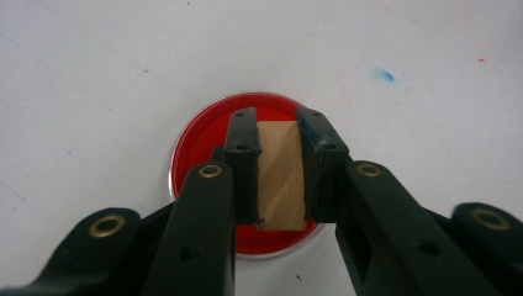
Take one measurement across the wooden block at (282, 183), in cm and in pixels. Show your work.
Physical span ≈ 3.9 cm
Edge pixels: (282, 121), (282, 230)
Apparent span = 230 − 121 = 109 px
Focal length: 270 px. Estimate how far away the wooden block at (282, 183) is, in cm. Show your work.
Depth = focal length × physical span / apparent span = 270 × 3.9 / 109 = 9.7 cm
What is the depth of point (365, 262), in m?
0.07
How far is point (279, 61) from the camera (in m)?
0.16
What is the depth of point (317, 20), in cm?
16.6
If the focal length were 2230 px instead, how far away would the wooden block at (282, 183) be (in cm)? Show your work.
Depth = focal length × physical span / apparent span = 2230 × 3.9 / 109 = 79.8 cm
